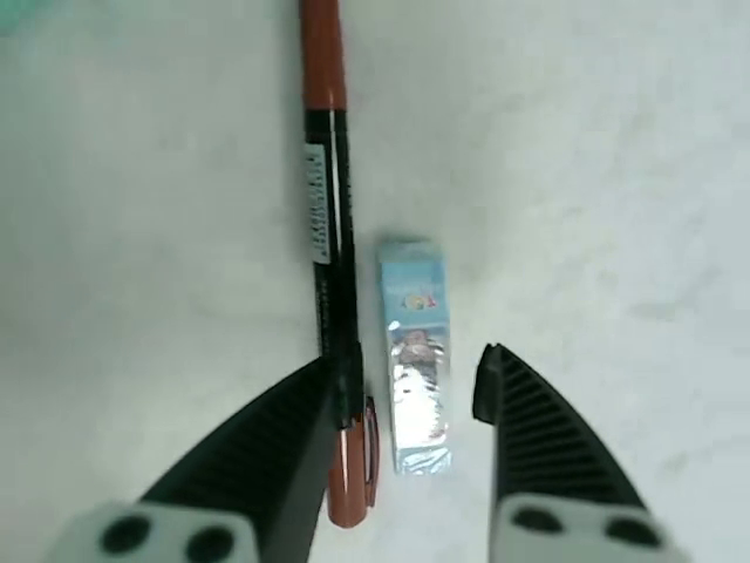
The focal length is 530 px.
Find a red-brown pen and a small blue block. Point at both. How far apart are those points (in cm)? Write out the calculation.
Red-brown pen: at (324, 176), depth ≈ 13.1 cm
Small blue block: at (414, 294), depth ≈ 14.1 cm
Offset in the image plane ≈ 3.7 cm
Depth offset = 14.1 - 13.1 = 1.0 cm
Total distance = √(offset in the image plane² + depth offset²) = √(3.7² + 1.0²) = 3.8 cm
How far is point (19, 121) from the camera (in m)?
0.132
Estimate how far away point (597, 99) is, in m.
0.133
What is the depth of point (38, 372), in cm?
15.3
